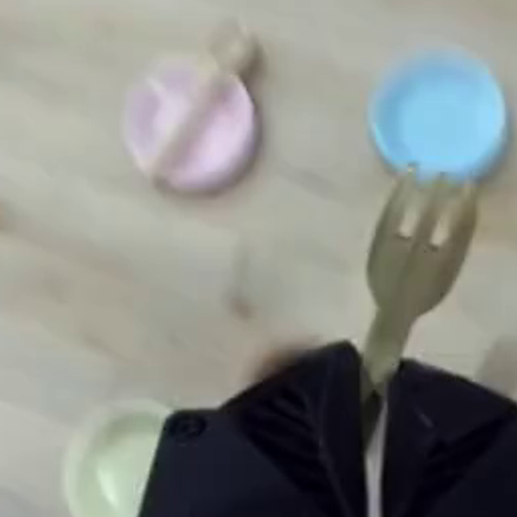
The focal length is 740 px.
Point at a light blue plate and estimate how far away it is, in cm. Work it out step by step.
Pixel: (437, 110)
Edge pixels: (370, 117), (505, 117)
Size in pixels = 505 - 370 = 135 px
Physical size ≈ 7.8 cm
Depth = focal length * physical size / size in pixels = 740 * 7.8 / 135 = 42.8 cm
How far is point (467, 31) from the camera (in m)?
0.448
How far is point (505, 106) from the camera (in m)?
0.435
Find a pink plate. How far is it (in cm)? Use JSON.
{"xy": [213, 160], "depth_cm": 43.8}
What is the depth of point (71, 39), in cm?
47.2
